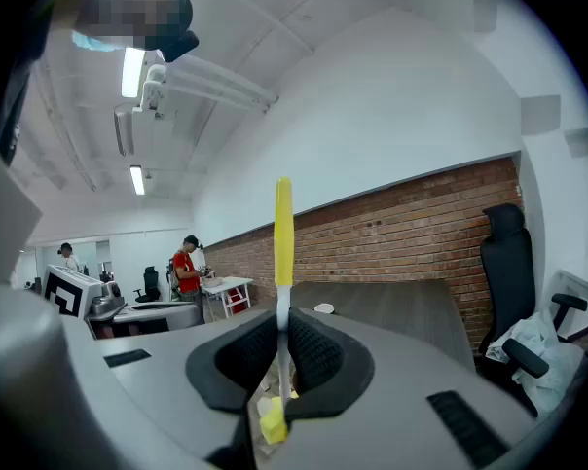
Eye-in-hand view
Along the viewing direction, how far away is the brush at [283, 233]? About 10.5 centimeters from the camera.
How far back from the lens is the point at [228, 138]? Maybe 209.1 centimeters.
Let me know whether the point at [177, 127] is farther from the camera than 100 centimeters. yes
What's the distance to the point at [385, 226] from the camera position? It's about 95.9 centimeters away.
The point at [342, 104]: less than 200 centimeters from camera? yes
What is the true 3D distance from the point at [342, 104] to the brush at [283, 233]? Roughly 134.0 centimeters in a straight line.
